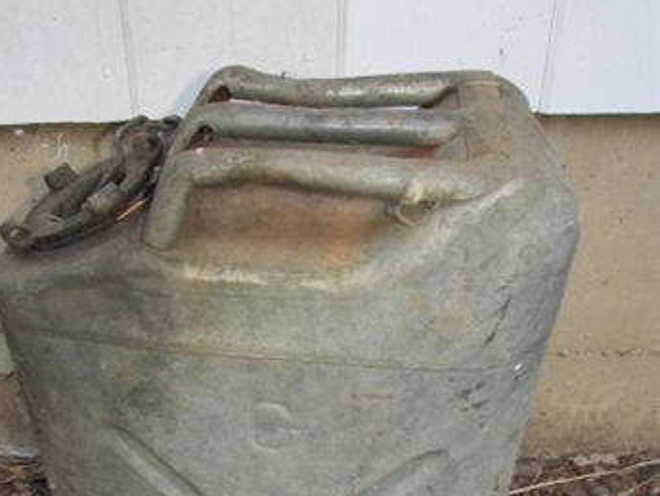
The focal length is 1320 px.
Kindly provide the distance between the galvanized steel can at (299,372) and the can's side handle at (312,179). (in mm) approximately 119 millimeters
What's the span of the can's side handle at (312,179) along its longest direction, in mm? approximately 196 millimeters
